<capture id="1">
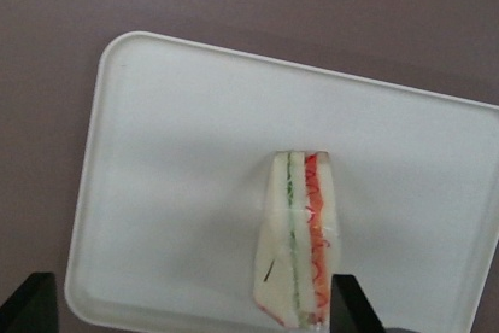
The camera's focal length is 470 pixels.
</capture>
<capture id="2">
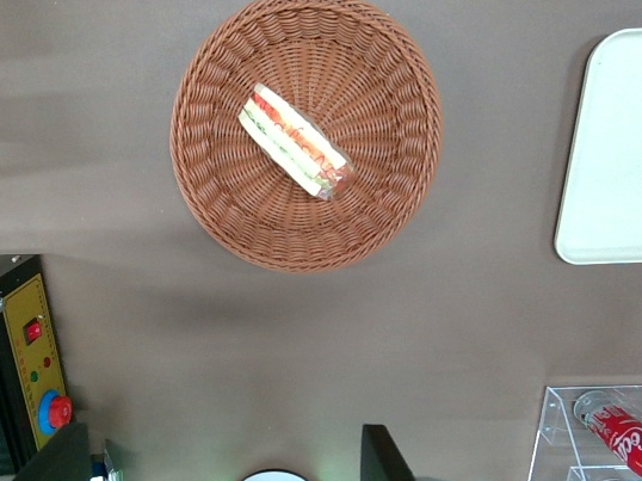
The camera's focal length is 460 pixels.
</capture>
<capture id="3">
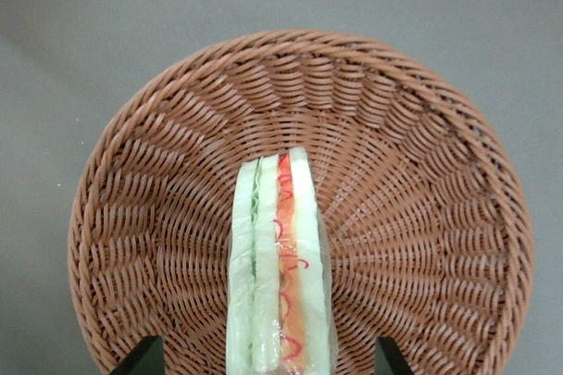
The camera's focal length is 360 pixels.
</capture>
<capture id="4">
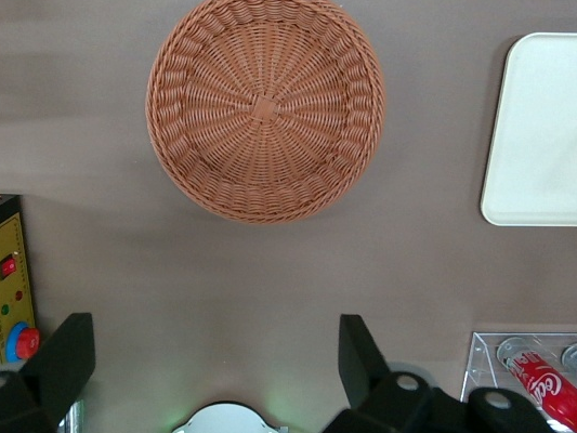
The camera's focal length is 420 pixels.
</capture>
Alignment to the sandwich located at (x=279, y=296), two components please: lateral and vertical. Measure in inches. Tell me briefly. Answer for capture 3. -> About 0.1 in right and 0.6 in up.
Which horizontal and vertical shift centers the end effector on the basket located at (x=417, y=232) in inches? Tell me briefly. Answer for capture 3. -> Shift 3.9 in right and 1.3 in up.
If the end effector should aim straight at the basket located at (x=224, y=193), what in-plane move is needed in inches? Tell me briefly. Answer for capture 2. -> Shift 1.3 in left and 3.6 in up.
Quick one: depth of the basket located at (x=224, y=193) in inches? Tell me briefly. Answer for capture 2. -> Approximately 22.2 in.
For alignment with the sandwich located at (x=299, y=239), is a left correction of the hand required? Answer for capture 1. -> nope
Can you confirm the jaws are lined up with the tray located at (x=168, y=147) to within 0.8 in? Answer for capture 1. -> nope
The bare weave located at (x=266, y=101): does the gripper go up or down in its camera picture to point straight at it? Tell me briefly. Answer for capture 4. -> It's up.
